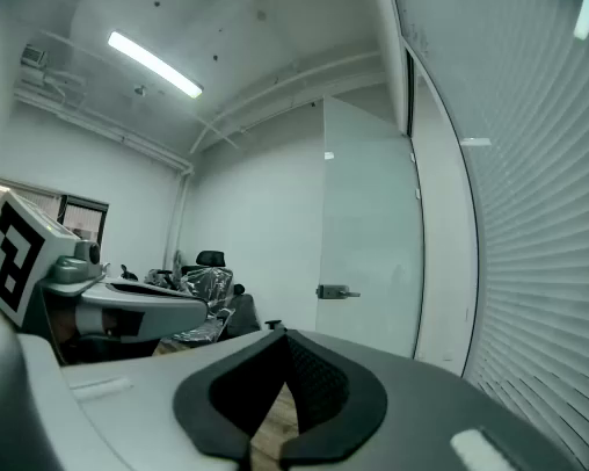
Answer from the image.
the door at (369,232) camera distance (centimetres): 92.9
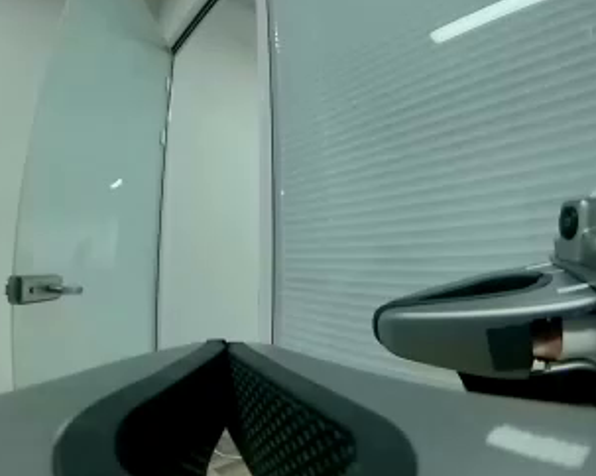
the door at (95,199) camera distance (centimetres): 78.5
